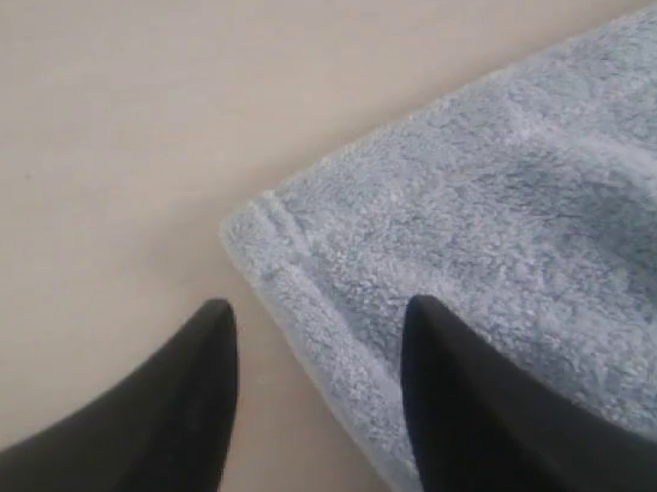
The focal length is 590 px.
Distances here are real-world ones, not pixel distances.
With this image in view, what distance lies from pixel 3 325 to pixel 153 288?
4.5cm

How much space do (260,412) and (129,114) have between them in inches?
4.11

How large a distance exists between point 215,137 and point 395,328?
3.33 inches

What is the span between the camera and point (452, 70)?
201mm

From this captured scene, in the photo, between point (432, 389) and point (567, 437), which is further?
point (432, 389)

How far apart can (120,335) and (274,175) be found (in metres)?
0.07

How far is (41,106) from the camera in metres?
0.19

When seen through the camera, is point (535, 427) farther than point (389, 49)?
No

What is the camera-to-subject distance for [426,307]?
0.11 metres

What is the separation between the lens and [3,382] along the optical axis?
17.6 centimetres

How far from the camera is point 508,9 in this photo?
0.21 meters

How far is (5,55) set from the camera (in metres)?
0.20

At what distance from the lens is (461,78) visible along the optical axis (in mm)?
200

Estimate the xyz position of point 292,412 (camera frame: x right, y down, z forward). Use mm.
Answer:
(-10, 47, 172)

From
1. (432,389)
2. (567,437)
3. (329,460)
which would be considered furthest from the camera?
(329,460)

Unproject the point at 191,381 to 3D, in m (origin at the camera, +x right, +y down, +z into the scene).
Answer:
(-0.019, 0.019, 0.084)

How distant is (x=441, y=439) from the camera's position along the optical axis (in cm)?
9.6
